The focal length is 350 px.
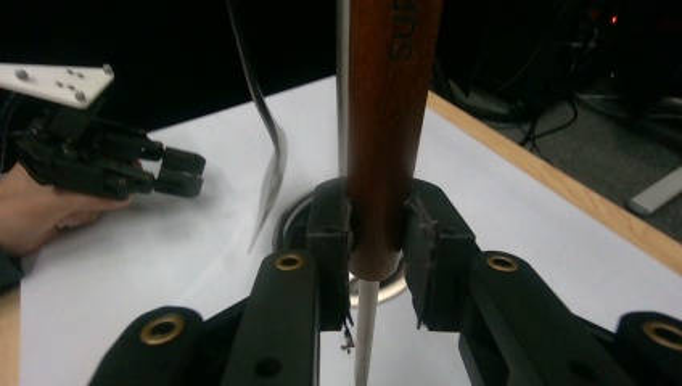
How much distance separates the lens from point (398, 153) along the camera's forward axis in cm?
8.2

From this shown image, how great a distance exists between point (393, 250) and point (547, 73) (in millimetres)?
1594

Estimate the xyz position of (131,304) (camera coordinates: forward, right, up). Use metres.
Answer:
(0.297, -0.179, -0.096)

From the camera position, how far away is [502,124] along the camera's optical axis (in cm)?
155.5

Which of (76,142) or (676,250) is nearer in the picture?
(76,142)

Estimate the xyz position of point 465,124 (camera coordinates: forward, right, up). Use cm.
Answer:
(49.0, 17.6, 9.5)

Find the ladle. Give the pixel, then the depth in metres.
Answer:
(394, 121), 0.077 metres

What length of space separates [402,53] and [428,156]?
374mm

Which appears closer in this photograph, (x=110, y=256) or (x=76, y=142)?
(x=76, y=142)

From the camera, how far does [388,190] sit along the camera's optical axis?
88 mm

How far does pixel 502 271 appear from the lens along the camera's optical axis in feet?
0.225

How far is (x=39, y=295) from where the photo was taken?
0.304 m

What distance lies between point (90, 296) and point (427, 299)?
333 mm

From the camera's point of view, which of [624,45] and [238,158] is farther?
[624,45]

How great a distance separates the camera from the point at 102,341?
0.902 feet

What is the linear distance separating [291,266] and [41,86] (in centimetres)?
28.5

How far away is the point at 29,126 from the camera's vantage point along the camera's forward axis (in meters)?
0.264

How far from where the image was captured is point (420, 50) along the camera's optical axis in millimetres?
69
